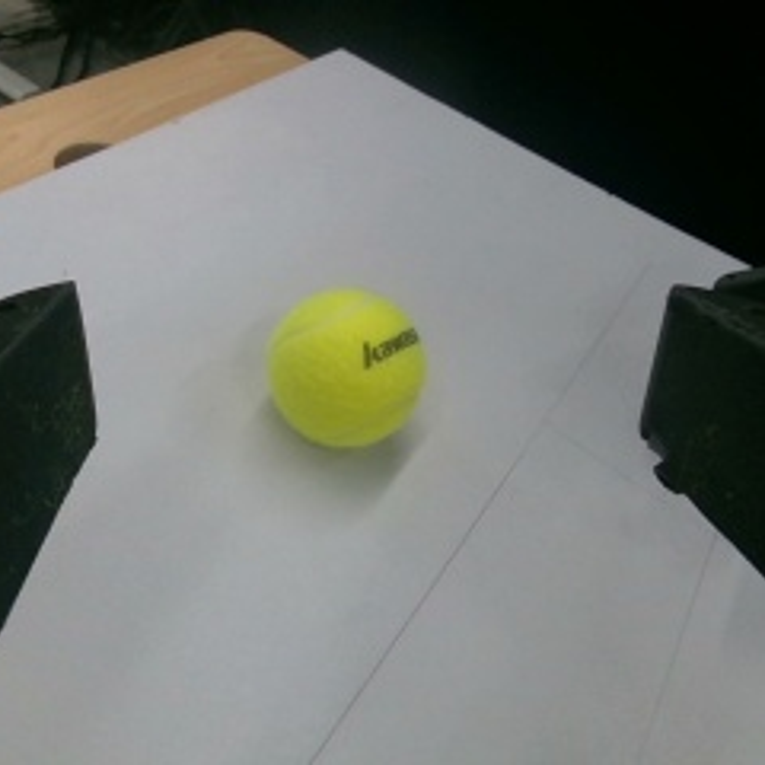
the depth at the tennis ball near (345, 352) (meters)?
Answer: Close to 0.264 m.
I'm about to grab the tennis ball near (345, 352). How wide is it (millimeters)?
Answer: Around 63 mm across.
